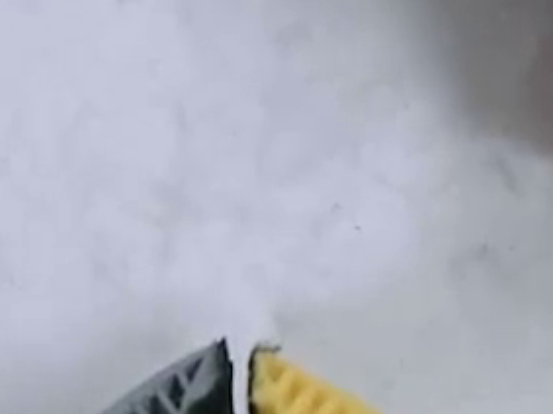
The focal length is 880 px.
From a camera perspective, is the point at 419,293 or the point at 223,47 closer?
the point at 419,293

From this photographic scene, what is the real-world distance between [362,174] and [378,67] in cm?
2.9

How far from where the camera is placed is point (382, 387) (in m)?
0.17

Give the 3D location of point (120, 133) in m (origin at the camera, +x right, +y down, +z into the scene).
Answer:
(-0.037, -0.017, 0.207)

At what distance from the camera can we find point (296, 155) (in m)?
0.20

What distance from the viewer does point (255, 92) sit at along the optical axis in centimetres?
20.7

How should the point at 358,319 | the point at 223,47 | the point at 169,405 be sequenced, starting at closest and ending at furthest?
the point at 169,405, the point at 358,319, the point at 223,47

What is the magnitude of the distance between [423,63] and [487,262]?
5.2cm

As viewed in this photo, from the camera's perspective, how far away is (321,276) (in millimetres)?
184

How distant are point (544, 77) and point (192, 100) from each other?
0.08m

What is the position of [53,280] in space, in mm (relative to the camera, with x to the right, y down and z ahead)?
(-48, 16, 192)

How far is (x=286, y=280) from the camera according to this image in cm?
18.4

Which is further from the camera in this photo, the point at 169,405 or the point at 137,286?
the point at 137,286

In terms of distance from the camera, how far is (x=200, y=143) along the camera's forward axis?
0.665ft

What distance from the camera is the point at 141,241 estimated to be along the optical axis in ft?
0.63

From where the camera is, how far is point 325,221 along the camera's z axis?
189 mm

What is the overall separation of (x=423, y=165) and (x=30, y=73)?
99 mm

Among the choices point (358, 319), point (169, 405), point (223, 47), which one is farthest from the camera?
point (223, 47)

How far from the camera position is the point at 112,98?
8.36 inches

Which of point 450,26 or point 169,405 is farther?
point 450,26

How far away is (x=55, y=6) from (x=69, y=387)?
0.10 metres

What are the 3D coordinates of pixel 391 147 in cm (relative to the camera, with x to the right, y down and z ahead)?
(2.6, -1.3, 19.6)
